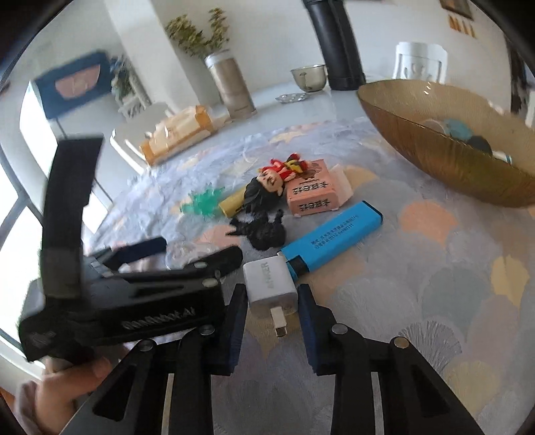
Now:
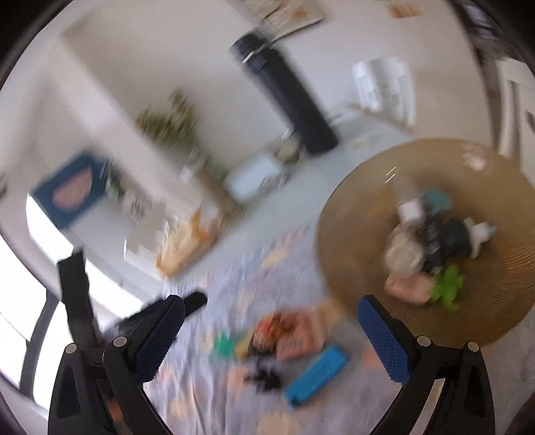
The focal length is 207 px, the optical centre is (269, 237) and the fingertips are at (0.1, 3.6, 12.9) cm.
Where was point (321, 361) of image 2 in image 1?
[343, 216]
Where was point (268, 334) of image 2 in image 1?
[278, 173]
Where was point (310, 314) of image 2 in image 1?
[332, 169]
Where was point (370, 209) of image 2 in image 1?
[400, 113]
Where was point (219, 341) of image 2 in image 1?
[199, 199]
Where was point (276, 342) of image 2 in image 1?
[287, 184]
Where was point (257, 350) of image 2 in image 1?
[262, 186]
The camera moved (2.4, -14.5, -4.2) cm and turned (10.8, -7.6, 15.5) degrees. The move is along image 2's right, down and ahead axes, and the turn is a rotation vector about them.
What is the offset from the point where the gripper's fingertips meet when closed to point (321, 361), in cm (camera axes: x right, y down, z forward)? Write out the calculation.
Same point in image 1: (343, 216)
Lens distortion: too large to triangulate
Estimated depth ≈ 18.7 cm
Right of the camera ≈ 5.5 cm
Down from the camera ≈ 13.2 cm
Offset = (right, down, depth) - fingertips = (5.5, 13.2, 18.7) - (0.1, 3.6, 12.9) = (5.4, 9.6, 5.8) cm
Between the fingers? no
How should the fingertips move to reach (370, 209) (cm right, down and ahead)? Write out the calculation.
Same point in image 1: (400, 113)
Lens distortion: too large to triangulate
Estimated depth ≈ 26.7 cm
Right of the camera ≈ 14.3 cm
Down from the camera ≈ -3.9 cm
Offset = (right, down, depth) - fingertips = (14.3, -3.9, 26.7) - (0.1, 3.6, 12.9) = (14.2, -7.5, 13.8) cm
Between the fingers? no
